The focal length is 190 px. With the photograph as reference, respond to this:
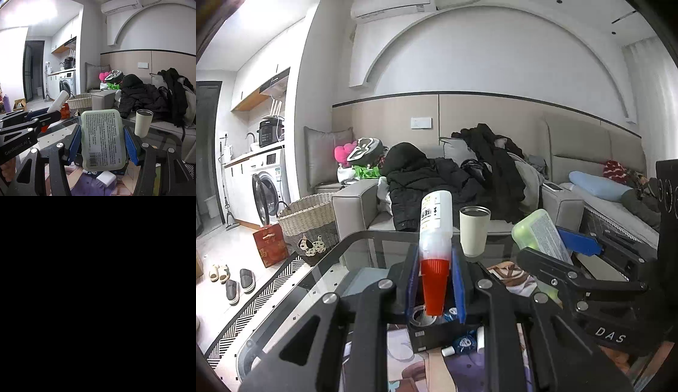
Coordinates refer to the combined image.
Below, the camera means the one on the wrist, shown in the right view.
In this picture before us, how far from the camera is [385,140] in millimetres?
1495

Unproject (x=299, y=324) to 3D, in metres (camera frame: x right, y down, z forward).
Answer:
(-0.056, 0.051, 0.047)

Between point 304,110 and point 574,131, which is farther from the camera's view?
point 574,131

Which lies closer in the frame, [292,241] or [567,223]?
[567,223]

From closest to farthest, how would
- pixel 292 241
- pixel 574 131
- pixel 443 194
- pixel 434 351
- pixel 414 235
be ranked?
1. pixel 443 194
2. pixel 434 351
3. pixel 414 235
4. pixel 292 241
5. pixel 574 131

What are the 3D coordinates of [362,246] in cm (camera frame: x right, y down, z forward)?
(-25.5, 15.7, 59.0)

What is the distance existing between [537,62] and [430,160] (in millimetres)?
1454

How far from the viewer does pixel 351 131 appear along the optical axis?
1.480m

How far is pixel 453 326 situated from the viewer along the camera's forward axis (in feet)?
0.727

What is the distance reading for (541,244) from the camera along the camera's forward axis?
0.414 ft

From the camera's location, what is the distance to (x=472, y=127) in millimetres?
1418

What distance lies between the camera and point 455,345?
225 mm

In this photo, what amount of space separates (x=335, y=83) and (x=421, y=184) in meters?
1.431

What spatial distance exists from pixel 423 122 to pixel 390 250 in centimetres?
118.2

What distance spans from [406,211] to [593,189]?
48.72 inches

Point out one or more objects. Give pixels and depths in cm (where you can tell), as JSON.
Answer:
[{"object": "glass table", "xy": [323, 289]}, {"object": "cream tumbler", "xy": [474, 230], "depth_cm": 47.1}, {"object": "pale green case", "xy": [536, 230], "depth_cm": 13.1}, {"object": "red cap", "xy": [435, 282], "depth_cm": 10.8}, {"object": "black box", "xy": [437, 338], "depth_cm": 21.9}]

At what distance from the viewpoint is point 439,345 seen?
0.229 m

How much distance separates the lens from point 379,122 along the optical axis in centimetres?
145.9
